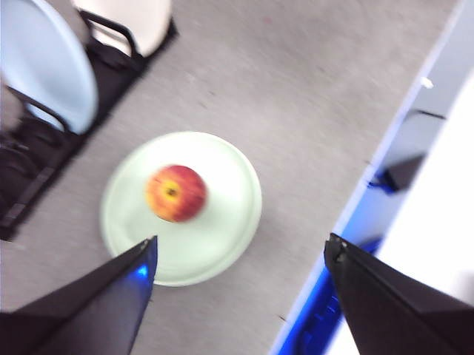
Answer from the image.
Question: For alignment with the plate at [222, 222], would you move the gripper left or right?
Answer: Left.

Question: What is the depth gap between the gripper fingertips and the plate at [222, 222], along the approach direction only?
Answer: Roughly 268 millimetres.

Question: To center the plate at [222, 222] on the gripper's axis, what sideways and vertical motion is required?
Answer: 25 millimetres left, then 132 millimetres down.

